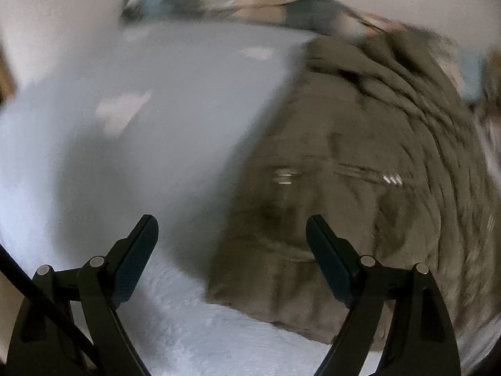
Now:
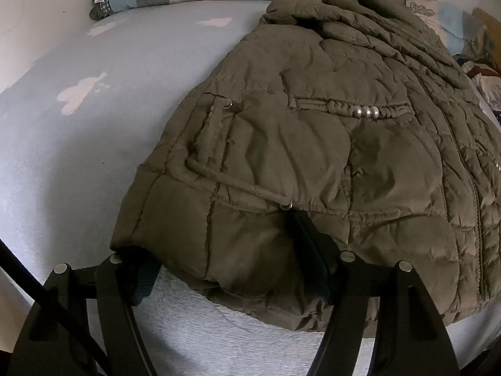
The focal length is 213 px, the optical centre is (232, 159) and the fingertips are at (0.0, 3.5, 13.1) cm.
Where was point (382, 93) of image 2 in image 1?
[405, 160]
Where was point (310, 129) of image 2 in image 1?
[351, 197]
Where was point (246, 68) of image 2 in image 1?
[302, 131]
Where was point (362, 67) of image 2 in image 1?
[391, 132]
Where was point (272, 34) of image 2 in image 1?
[321, 91]
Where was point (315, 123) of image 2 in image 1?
[354, 188]
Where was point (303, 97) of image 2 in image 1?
[346, 164]
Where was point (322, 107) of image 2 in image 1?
[360, 174]
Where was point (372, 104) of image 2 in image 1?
[397, 172]
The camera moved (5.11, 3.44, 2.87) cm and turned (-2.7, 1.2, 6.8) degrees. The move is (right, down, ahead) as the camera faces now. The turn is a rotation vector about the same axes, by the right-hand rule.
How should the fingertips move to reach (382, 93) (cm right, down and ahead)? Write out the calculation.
Match in image 1: (405, 160)
Lens distortion: too large to triangulate
Depth by eye ≈ 16.7 cm
Right of the camera ≈ 15.1 cm
Down from the camera ≈ -6.7 cm
From the fingertips = (right, down, depth) - fingertips = (15.1, -6.7, 16.7) - (0.0, 3.5, 13.1) = (15.1, -10.2, 3.6) cm
Would closing now pinch that exact spot? no
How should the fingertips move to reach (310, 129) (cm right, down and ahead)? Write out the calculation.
Match in image 1: (351, 197)
Lens distortion: too large to triangulate
Depth by eye ≈ 14.3 cm
Right of the camera ≈ 5.5 cm
Down from the camera ≈ -2.1 cm
From the fingertips = (right, down, depth) - fingertips = (5.5, -2.1, 14.3) - (0.0, 3.5, 13.1) = (5.5, -5.6, 1.2) cm
Would closing now pinch that exact spot? no
